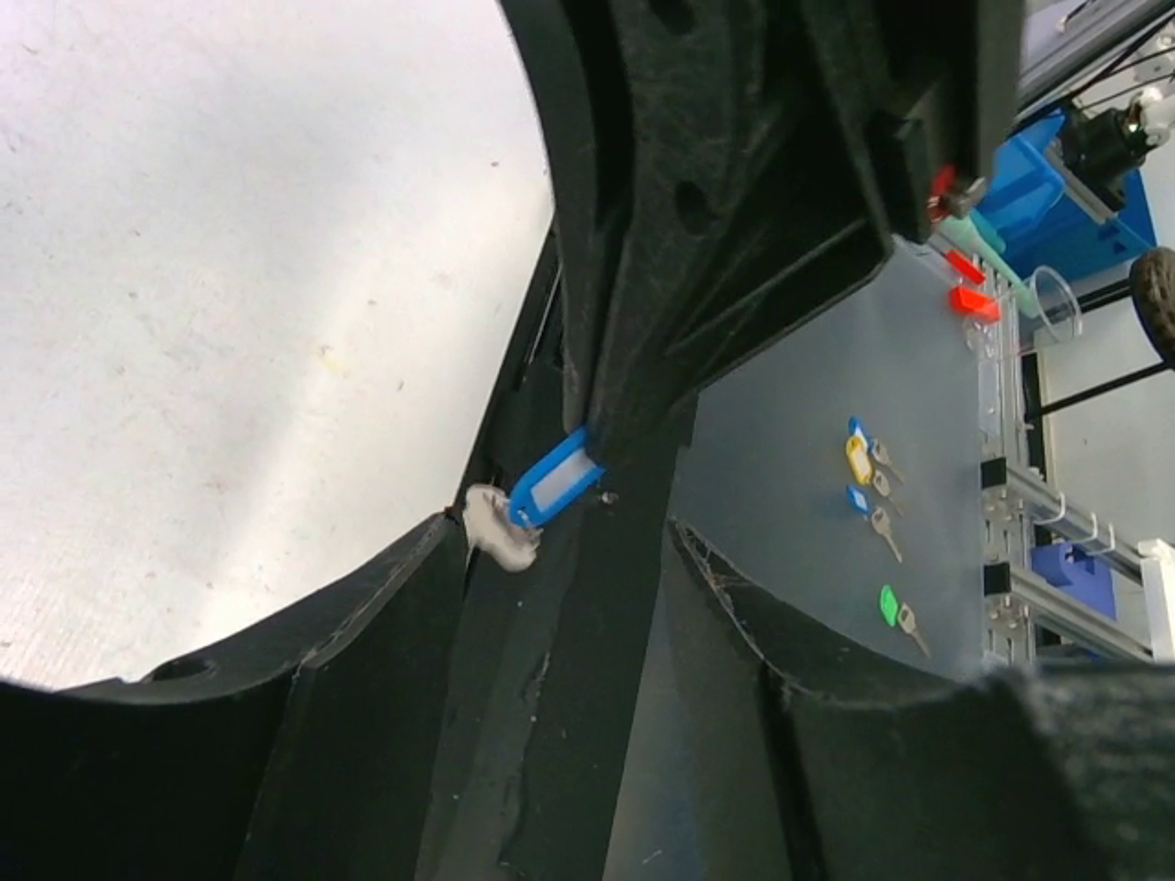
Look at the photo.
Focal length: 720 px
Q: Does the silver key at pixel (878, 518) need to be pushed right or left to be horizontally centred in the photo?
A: left
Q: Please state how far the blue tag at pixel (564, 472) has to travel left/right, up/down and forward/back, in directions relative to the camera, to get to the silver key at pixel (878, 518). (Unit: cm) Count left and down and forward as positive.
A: [-26.8, +5.7, +47.1]
